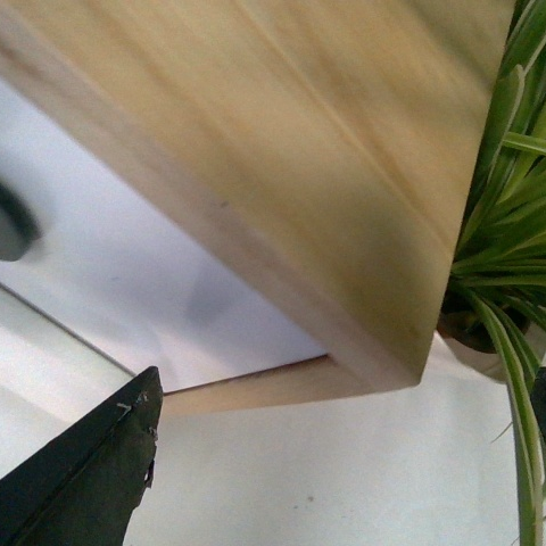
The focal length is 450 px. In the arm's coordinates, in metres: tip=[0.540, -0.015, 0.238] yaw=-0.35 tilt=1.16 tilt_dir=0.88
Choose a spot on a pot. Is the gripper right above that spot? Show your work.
Pot: pixel (473, 342)
Spot straight below the gripper: (337, 380)
Error right in the image ≈ 0.145 m
Error up in the image ≈ 0.060 m
Image right, in the arm's axes = (cos(yaw), sin(yaw)) = (cos(-0.35), sin(-0.35)) = (0.939, -0.343)
Image up, in the arm's axes = (-sin(yaw), cos(yaw)) = (0.343, 0.939)
Move = error right · image right + error up · image up = 0.145 · (0.939, -0.343) + 0.060 · (0.343, 0.939) = (0.157, 0.007) m
Target = tip + move = (0.540, -0.015) + (0.157, 0.007) = (0.697, -0.008) m
Distance to move = √(0.157² + 0.007²) = 0.157 m
Lined up (within 0.02 m)? 0.157 ≥ 0.02, so no
